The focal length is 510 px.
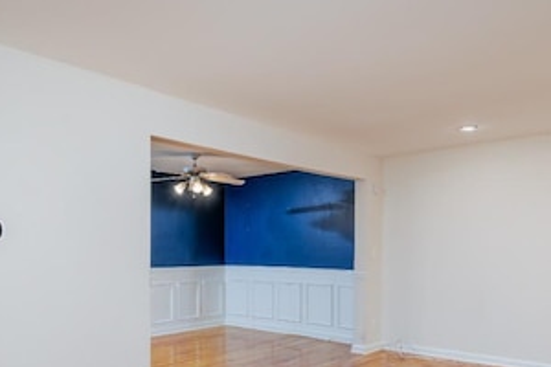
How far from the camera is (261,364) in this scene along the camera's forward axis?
5.78 meters

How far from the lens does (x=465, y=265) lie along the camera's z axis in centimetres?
594

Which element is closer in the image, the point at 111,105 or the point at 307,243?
the point at 111,105

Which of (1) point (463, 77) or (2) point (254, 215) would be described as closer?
(1) point (463, 77)

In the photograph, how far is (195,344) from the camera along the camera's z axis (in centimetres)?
700

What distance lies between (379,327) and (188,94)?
4.12 m

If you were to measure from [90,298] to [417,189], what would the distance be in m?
4.36

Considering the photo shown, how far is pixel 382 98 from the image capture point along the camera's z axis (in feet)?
13.9

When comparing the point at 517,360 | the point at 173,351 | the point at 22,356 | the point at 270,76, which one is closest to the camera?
the point at 22,356

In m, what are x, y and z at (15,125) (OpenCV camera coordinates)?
(-1.59, -0.33, 3.20)

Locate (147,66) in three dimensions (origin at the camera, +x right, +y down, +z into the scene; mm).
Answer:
(-843, -740, 3507)

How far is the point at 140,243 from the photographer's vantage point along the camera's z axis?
3793 mm

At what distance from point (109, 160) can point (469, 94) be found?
2.77 metres

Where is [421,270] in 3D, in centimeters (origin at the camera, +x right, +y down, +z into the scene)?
(182, 111, 630)

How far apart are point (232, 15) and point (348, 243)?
200 inches

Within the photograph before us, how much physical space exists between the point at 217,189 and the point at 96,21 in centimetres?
630

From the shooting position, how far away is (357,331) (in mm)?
6393

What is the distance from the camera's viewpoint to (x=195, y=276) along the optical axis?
844 centimetres

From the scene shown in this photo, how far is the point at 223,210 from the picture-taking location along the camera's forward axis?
9101mm

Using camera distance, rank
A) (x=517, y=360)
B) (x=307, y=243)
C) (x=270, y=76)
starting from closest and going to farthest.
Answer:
(x=270, y=76) < (x=517, y=360) < (x=307, y=243)

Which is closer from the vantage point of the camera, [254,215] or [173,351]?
[173,351]

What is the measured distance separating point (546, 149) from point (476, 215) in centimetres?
99

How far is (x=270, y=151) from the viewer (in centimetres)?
505
